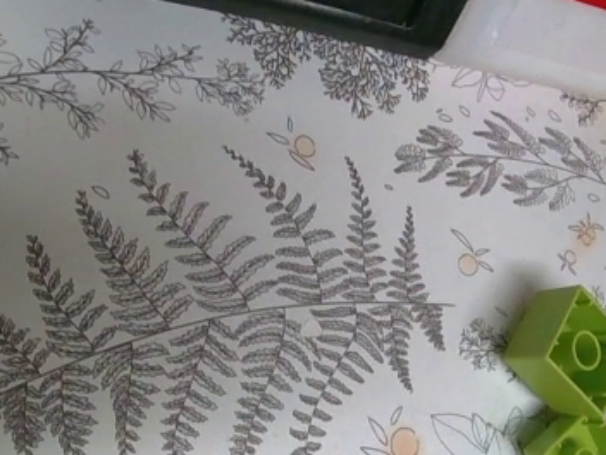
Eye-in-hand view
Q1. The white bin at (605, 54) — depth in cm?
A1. Close to 23.8 centimetres.

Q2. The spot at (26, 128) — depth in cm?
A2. Close to 17.6 centimetres.

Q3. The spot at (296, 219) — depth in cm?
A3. Close to 21.1 centimetres.

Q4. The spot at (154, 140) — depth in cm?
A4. Close to 19.3 centimetres.

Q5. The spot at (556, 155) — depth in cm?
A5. Close to 27.4 centimetres.

